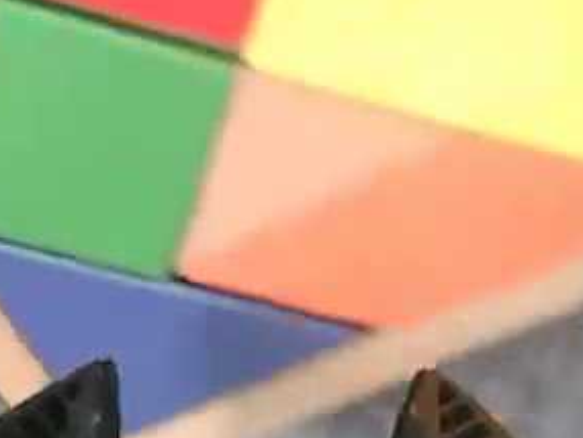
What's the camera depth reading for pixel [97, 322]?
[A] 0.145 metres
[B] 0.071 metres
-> A
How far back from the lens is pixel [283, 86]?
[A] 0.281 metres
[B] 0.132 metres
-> B
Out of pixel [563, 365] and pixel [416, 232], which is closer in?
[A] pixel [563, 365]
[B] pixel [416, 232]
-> B
